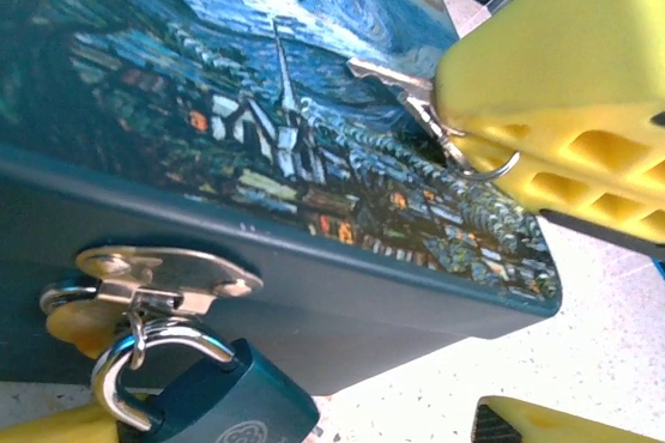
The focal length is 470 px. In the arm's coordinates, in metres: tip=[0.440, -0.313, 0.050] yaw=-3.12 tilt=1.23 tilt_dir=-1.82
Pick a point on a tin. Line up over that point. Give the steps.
Tin: pixel (320, 309)
Going straight down, the gripper lands at: (314, 419)
Gap right in the picture ≈ -0.019 m
Gap up in the picture ≈ 0.007 m
Picture right, in the arm's axes = (cos(yaw), sin(yaw)) = (cos(-3.12), sin(-3.12)) = (-1.000, -0.022)
Picture up, in the arm's axes = (-sin(yaw), cos(yaw)) = (0.022, -1.000)
Move = gap right × picture right + gap up × picture up = -0.019 × (-1.000, -0.022) + 0.007 × (0.022, -1.000) = (0.019, -0.007) m
Goal = tip + move = (0.440, -0.313) + (0.019, -0.007) = (0.459, -0.320) m
Length of the move = √(0.019² + (-0.007)²) = 0.02025 m
Lined up to begin with (within 0.02 m)? 0.02025 ≥ 0.02, so no
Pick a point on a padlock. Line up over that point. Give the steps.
Padlock: pixel (230, 414)
Going straight down, the gripper lands at: (314, 419)
Gap right in the picture ≈ -0.022 m
Gap up in the picture ≈ -0.005 m
Picture right, in the arm's axes = (cos(yaw), sin(yaw)) = (cos(-3.12), sin(-3.12)) = (-1.000, -0.022)
Picture up, in the arm's axes = (-sin(yaw), cos(yaw)) = (0.022, -1.000)
Move = gap right × picture right + gap up × picture up = -0.022 × (-1.000, -0.022) + (-0.005) × (0.022, -1.000) = (0.022, 0.005) m
Goal = tip + move = (0.440, -0.313) + (0.022, 0.005) = (0.462, -0.308) m
Length of the move = √(0.022² + 0.005²) = 0.023 m
Lined up to begin with (within 0.02 m)? 0.023 ≥ 0.02, so no
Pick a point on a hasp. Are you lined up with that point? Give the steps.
Hasp: pixel (170, 273)
Going straight down, the gripper lands at: (314, 419)
Gap right in the picture ≈ -0.044 m
Gap up in the picture ≈ 0.001 m
Picture right, in the arm's axes = (cos(yaw), sin(yaw)) = (cos(-3.12), sin(-3.12)) = (-1.000, -0.022)
Picture up, in the arm's axes = (-sin(yaw), cos(yaw)) = (0.022, -1.000)
Move = gap right × picture right + gap up × picture up = -0.044 × (-1.000, -0.022) + 0.001 × (0.022, -1.000) = (0.044, 0.000) m
Goal = tip + move = (0.440, -0.313) + (0.044, 0.000) = (0.484, -0.313) m
Length of the move = √(0.044² + 0.000²) = 0.044 m
Lined up (within 0.02 m)? 0.044 ≥ 0.02, so no
